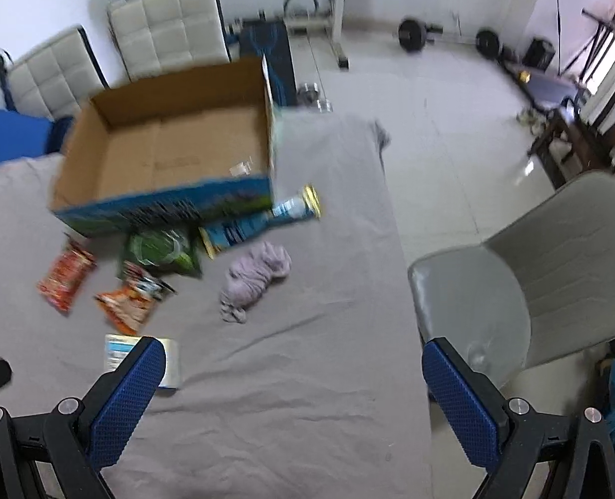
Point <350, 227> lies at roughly 0.454 m from the camera.
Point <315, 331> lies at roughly 0.393 m from the camera.
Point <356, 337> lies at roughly 0.395 m from the camera.
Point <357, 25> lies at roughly 1.917 m from the camera.
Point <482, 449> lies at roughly 0.065 m from the camera.
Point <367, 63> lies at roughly 1.760 m from the camera.
